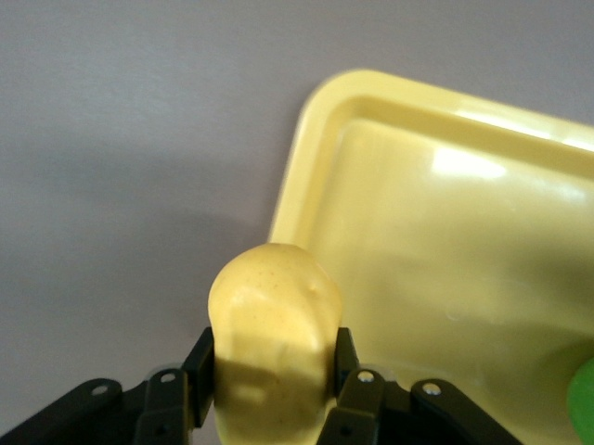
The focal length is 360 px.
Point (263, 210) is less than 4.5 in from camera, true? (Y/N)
N

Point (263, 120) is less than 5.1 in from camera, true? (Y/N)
N

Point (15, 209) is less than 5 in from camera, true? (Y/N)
N

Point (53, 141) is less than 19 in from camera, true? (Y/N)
Y

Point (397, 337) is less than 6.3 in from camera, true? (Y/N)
N

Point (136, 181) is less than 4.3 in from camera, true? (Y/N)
N

